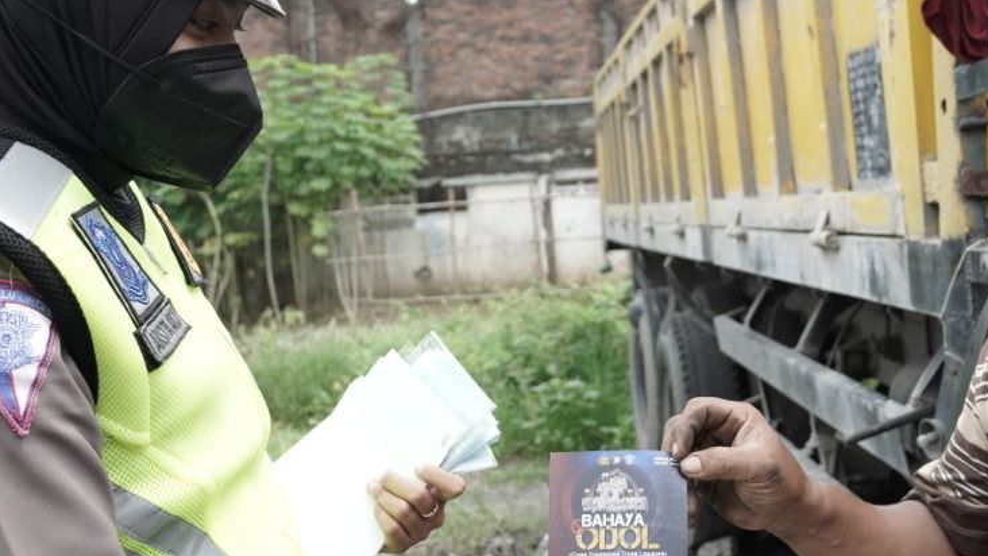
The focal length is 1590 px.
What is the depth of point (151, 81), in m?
1.112
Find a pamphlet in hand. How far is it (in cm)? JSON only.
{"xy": [379, 443], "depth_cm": 136.5}
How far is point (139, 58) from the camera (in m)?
1.103
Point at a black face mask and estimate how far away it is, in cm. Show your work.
Position in the image: (182, 116)
Edges: (100, 149), (254, 87)
Size in the image = sqrt((254 - 100)**2 + (149 - 87)**2) = 166 px
True size ~ 12.0 cm
Depth = focal length * true size / size in the image = 1590 * 12.0 / 166 = 114.9 cm
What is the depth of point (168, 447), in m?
1.063
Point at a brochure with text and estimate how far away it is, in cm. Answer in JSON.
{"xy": [618, 543], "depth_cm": 124.8}
